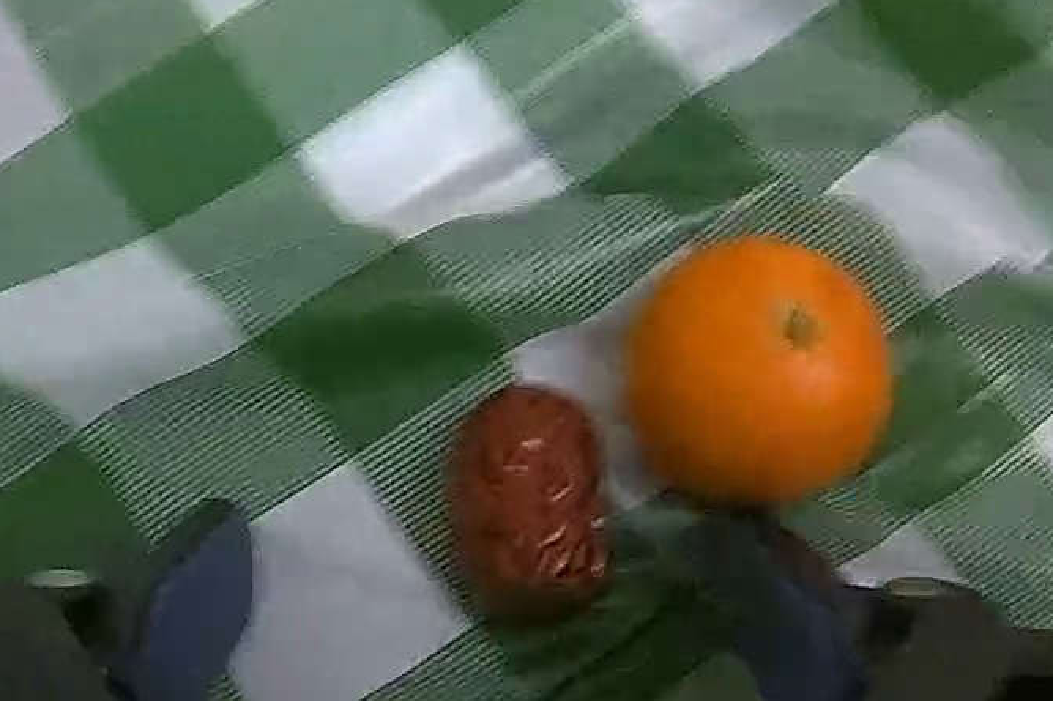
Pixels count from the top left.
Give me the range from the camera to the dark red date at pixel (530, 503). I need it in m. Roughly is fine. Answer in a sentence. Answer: The depth of the dark red date at pixel (530, 503) is 0.15 m.
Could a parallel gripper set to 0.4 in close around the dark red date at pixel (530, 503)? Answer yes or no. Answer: no
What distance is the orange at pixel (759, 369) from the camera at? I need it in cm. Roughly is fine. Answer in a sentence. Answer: The orange at pixel (759, 369) appears at a camera distance of 15 cm.
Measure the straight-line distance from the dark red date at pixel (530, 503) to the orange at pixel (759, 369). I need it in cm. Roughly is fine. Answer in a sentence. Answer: The straight-line distance between the dark red date at pixel (530, 503) and the orange at pixel (759, 369) is 3 cm.
